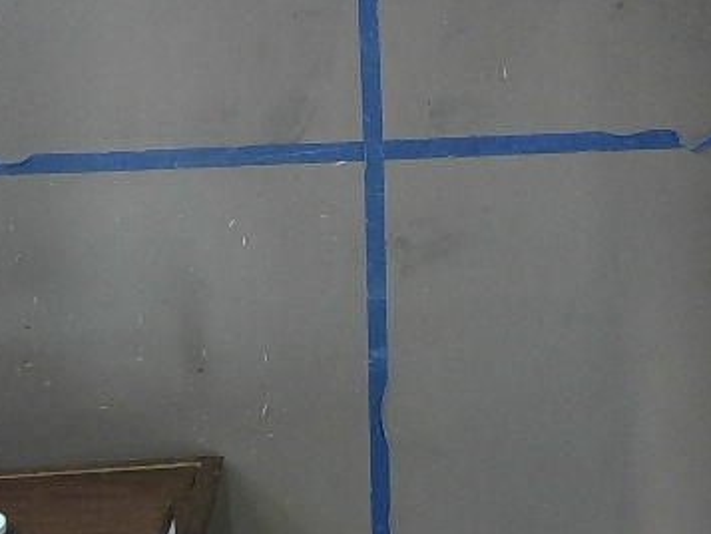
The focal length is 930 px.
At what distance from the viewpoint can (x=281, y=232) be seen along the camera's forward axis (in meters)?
0.467

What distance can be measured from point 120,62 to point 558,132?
22.1cm

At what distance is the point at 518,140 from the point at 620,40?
0.069m

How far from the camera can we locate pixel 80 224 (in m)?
0.458

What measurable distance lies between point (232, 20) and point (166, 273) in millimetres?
130

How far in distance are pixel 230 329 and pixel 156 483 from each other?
0.279 ft

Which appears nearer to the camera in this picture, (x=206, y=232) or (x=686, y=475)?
(x=206, y=232)

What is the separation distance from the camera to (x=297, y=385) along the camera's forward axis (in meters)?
0.474

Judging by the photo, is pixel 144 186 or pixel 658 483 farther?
pixel 658 483

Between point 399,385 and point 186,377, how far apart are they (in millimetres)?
110

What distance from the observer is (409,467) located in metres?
0.482

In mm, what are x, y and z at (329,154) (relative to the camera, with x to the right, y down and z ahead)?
(-13, -56, 466)

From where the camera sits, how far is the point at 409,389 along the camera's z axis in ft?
1.571

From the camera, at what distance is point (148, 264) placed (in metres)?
0.463

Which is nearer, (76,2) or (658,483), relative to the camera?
(76,2)

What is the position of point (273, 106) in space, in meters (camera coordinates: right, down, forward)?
(-0.041, -0.080, 0.462)

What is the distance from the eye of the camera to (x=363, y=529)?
1.585 ft

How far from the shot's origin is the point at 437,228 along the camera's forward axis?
0.473 m

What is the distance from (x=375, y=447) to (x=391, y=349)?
0.170ft

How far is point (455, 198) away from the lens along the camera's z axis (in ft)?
1.551

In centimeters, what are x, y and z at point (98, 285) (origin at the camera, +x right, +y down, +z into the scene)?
(-13.0, 1.0, 46.1)
